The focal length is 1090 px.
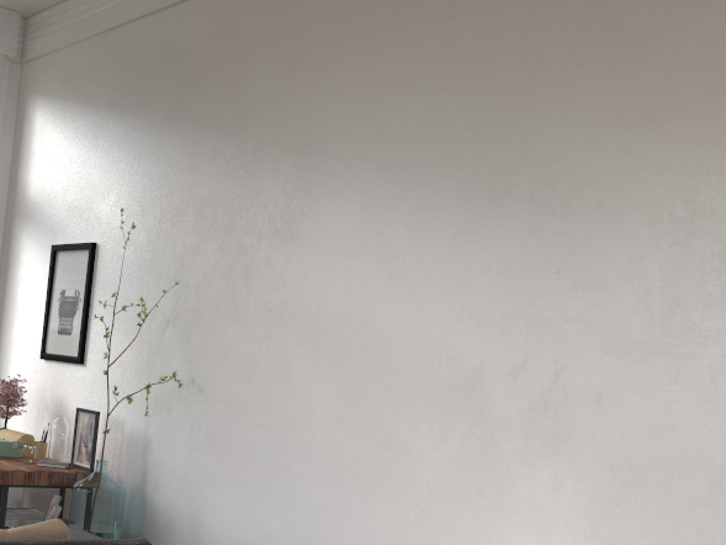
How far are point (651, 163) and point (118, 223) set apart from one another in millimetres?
4019

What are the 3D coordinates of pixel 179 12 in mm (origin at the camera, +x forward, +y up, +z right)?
(6816, 1578, -1126)

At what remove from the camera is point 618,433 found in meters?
3.93

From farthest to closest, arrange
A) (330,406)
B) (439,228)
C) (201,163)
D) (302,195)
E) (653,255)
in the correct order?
(201,163), (302,195), (330,406), (439,228), (653,255)

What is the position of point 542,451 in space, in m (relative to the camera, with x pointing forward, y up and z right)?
(4.18, -0.69, 0.69)

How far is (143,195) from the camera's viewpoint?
22.5 ft

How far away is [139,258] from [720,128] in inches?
156

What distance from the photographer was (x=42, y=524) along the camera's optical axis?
4035 millimetres

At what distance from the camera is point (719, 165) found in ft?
12.5

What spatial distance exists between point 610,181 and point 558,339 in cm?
62

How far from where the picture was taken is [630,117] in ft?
13.5

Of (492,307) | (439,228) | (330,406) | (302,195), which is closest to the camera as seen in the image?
(492,307)

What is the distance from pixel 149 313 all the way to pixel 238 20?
180 centimetres

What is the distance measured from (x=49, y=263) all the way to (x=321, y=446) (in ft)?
11.0

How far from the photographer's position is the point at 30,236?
8110 mm

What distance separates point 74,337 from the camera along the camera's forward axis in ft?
24.0

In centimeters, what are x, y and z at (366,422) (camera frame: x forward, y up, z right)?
(497, -69, 2)

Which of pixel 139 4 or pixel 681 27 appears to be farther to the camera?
pixel 139 4

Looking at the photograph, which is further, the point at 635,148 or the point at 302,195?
the point at 302,195

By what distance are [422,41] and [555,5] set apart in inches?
30.1

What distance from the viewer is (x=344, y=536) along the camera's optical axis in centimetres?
497

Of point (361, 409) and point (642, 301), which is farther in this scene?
point (361, 409)

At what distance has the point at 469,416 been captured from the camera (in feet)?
14.7
